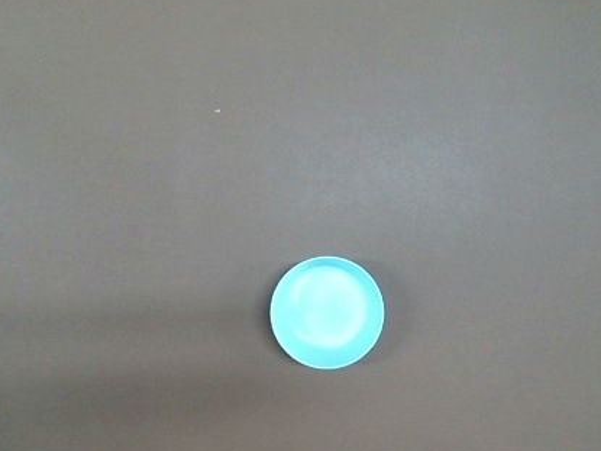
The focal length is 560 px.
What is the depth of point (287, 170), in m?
0.619
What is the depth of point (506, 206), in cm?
61.7
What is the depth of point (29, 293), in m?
0.642
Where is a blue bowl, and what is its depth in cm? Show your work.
Pixel: (326, 312)
Opposite edges: (268, 313), (384, 313)
Size in the image = 384 - 268 = 116 px
Real size ~ 12.5 cm
Distance from the camera = focal length * real size / size in the image = 560 * 12.5 / 116 = 60.3 cm
